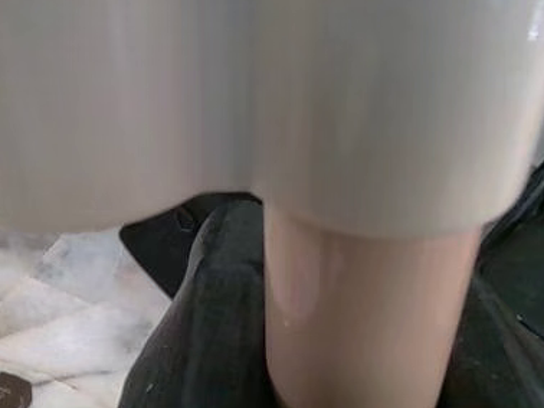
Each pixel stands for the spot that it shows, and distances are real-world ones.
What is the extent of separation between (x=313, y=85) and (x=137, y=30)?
0.019 m

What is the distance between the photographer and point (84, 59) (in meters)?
0.060

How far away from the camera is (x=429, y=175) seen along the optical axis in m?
0.060

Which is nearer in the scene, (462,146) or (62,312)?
(462,146)

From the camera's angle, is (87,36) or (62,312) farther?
(62,312)

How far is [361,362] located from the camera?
5.4 centimetres

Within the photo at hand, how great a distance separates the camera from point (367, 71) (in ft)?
0.183

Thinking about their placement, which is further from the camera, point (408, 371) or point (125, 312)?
point (125, 312)

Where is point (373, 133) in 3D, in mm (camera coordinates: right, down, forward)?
(10, -7, 58)

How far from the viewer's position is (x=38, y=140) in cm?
6.3

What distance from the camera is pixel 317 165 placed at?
62 mm

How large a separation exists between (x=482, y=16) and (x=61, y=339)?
0.855 m

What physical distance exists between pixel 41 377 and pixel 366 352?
0.809 meters

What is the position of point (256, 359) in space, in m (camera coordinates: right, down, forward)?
(-0.002, 0.017, 0.061)

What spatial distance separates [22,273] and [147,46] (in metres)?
0.915

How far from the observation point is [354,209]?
6.3 centimetres

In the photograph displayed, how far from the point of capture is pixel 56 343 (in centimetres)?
80.7

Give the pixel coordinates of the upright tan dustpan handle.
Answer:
(372, 332)
